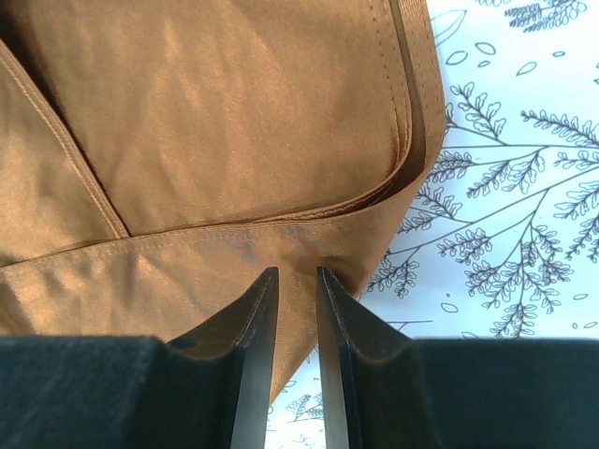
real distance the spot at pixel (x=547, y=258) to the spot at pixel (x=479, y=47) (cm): 8
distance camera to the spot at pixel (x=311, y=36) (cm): 13
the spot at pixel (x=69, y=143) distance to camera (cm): 17
